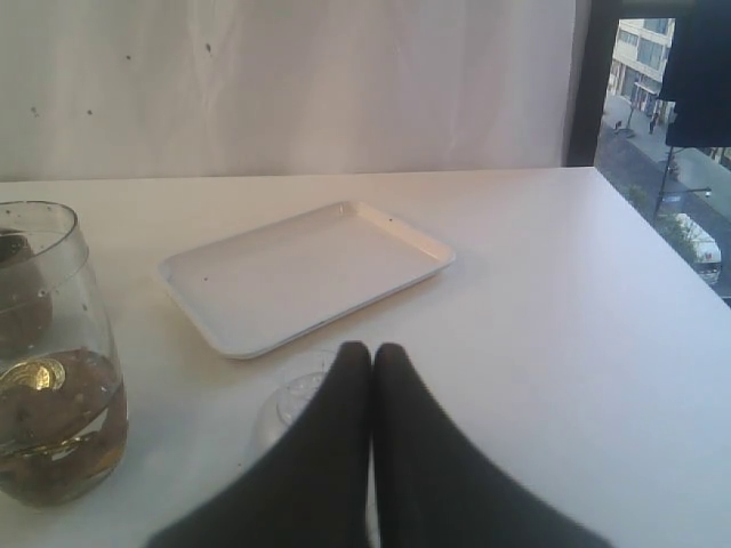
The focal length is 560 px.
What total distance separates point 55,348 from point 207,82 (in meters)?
0.477

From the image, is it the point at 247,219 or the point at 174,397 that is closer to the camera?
the point at 174,397

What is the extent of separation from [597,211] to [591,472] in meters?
0.365

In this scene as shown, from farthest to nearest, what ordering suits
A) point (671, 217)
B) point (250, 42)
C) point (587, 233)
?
point (671, 217)
point (250, 42)
point (587, 233)

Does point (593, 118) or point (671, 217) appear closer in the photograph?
point (593, 118)

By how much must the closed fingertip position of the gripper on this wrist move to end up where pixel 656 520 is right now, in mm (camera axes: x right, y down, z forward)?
(148, 106, 172)

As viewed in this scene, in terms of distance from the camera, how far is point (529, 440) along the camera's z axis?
1.119ft

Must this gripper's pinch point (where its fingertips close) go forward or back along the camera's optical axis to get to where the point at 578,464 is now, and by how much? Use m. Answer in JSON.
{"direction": "forward", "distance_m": 0.204}

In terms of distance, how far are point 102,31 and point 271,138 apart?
0.726 ft

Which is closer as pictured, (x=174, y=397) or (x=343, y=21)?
(x=174, y=397)

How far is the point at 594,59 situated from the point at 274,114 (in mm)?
395

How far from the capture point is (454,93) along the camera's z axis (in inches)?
27.17

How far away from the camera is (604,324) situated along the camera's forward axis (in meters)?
0.439

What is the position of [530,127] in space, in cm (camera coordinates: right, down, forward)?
(21.0, -15.4, 71.4)

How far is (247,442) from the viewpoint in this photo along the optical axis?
0.346 m

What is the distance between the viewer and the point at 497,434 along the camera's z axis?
34.5 centimetres

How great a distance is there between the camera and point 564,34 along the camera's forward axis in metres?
0.659

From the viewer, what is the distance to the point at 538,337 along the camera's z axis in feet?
1.402

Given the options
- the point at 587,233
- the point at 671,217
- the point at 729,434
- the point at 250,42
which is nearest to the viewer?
the point at 729,434

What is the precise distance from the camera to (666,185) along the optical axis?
2173 mm

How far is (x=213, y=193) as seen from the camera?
0.704 meters

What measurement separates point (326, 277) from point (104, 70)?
15.53 inches

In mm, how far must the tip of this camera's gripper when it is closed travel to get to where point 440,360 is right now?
297

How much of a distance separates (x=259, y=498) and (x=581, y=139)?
0.755 meters

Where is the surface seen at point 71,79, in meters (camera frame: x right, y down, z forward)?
(-0.348, -0.202, 0.676)

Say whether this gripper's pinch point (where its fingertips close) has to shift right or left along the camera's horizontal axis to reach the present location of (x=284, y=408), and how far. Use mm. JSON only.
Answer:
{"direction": "left", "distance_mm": 47}

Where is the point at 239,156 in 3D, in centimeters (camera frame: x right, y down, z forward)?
(-16.1, -11.9, 72.9)
